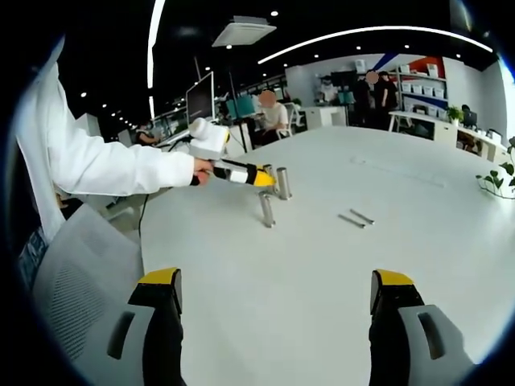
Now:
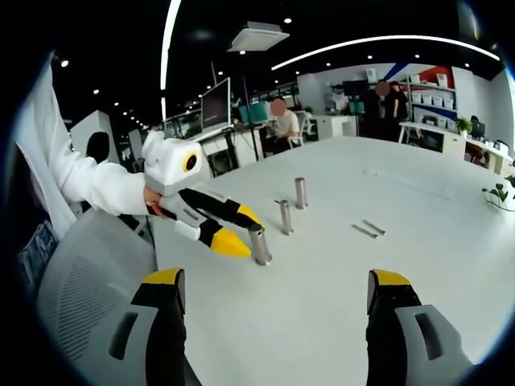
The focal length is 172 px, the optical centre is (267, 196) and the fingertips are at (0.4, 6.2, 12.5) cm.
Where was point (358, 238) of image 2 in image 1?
[345, 229]
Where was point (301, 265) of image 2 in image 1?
[285, 258]
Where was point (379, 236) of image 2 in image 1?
[367, 225]
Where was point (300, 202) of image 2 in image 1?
[283, 192]
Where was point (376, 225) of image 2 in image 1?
[364, 214]
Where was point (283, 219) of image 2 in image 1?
[264, 211]
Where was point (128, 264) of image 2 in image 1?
[115, 265]
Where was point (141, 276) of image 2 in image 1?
[128, 276]
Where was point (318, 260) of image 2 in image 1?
[302, 252]
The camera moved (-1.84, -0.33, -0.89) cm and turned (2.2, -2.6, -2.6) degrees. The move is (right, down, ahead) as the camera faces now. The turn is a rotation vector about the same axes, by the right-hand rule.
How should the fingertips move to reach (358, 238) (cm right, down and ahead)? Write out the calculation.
Match in image 1: (345, 229)
Lens distortion: too large to triangulate
Depth by eye ≈ 24.2 cm
Right of the camera ≈ 14.7 cm
Down from the camera ≈ 6.7 cm
From the fingertips = (right, down, depth) - fingertips = (14.7, 6.7, 24.2) - (0.4, 6.2, 12.5) = (14.3, 0.5, 11.7) cm
Between the fingers? no
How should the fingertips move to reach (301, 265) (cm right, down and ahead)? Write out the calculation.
Match in image 1: (285, 258)
Lens distortion: too large to triangulate
Depth by eye ≈ 22.3 cm
Right of the camera ≈ 4.8 cm
Down from the camera ≈ 9.6 cm
From the fingertips = (right, down, depth) - fingertips = (4.8, 9.6, 22.3) - (0.4, 6.2, 12.5) = (4.4, 3.4, 9.8) cm
Between the fingers? no
